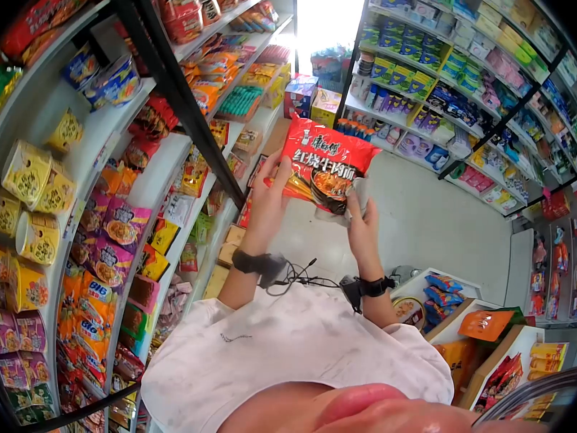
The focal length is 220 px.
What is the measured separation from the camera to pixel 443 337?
0.649 metres

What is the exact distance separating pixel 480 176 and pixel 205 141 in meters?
2.317

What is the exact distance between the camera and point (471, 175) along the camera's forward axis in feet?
5.086

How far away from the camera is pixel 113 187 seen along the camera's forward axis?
0.573 meters

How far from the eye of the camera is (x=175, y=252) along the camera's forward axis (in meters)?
0.890

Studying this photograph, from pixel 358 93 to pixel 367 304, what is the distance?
163.4cm

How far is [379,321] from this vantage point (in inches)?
15.49

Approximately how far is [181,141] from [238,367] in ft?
2.472

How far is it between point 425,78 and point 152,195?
1603 mm

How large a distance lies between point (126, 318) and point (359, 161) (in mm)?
1118

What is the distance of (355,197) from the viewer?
0.377 m

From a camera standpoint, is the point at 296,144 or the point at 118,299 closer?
the point at 296,144

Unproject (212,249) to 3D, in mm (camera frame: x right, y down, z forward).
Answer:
(-417, 182, 1155)

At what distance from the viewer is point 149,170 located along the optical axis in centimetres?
67.6

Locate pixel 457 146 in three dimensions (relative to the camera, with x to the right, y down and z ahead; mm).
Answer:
(1313, -548, 1290)

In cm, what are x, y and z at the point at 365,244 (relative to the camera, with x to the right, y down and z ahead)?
(13.8, 5.0, 38.0)

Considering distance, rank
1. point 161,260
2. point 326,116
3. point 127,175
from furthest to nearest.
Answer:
point 326,116
point 161,260
point 127,175

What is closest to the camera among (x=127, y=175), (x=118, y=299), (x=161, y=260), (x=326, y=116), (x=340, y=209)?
(x=340, y=209)

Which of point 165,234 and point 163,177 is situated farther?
point 165,234

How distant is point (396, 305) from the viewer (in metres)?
0.983

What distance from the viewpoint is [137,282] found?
2.625ft

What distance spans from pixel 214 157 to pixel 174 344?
75.5 cm

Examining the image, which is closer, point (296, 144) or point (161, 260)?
point (296, 144)
